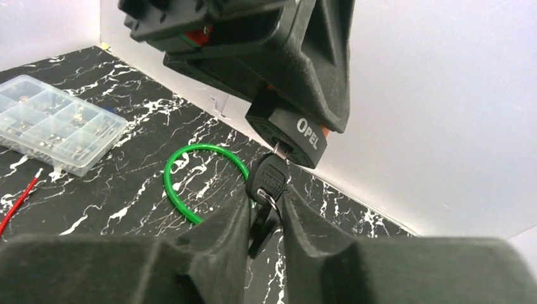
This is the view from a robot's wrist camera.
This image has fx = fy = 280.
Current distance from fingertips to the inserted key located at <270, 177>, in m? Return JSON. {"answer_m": 0.025}
